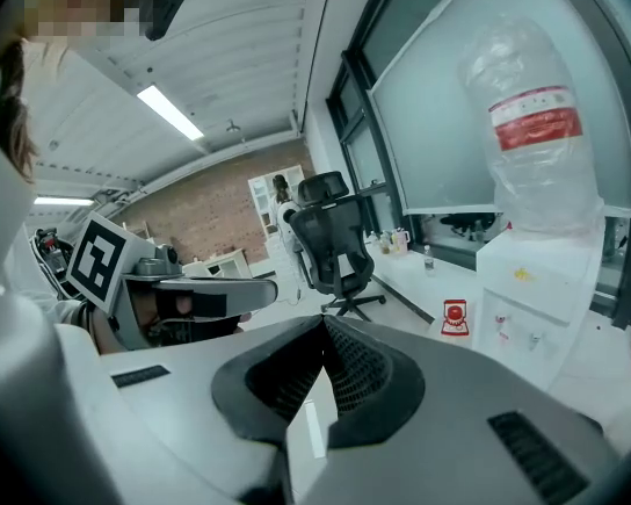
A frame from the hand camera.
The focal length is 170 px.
further back: the spot at (202, 228) or the spot at (183, 130)	The spot at (202, 228).
spatial distance the spot at (202, 228) to the spot at (183, 130)	1.97 m.
range to the spot at (176, 268)	0.18 m.
dist the spot at (176, 268) to the spot at (484, 302)	0.66 m.
